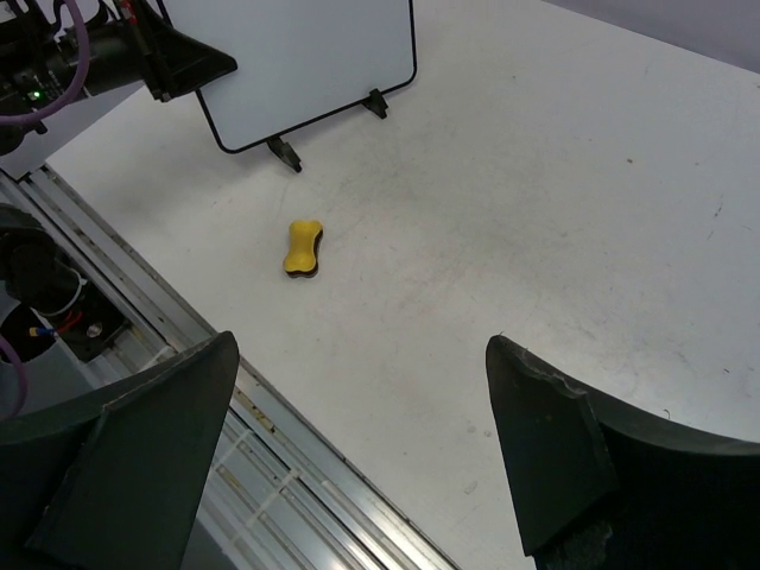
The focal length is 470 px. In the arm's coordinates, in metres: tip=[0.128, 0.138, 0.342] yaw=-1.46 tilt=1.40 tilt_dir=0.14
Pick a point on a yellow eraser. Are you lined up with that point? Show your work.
Yellow eraser: at (302, 260)
Going straight down, the gripper lands at: (427, 479)
Error right in the picture ≈ -0.135 m
Error up in the picture ≈ 0.238 m
Picture right, in the arm's axes = (cos(yaw), sin(yaw)) = (cos(-1.46), sin(-1.46)) = (0.111, -0.994)
Picture up, in the arm's axes = (-sin(yaw), cos(yaw)) = (0.994, 0.111)
Move = error right × picture right + error up × picture up = -0.135 × (0.111, -0.994) + 0.238 × (0.994, 0.111) = (0.222, 0.161) m
Goal = tip + move = (0.128, 0.138) + (0.222, 0.161) = (0.350, 0.299) m
Distance to move = √(0.222² + 0.161²) = 0.274 m
Lined up (within 0.02 m)? 0.274 ≥ 0.02, so no
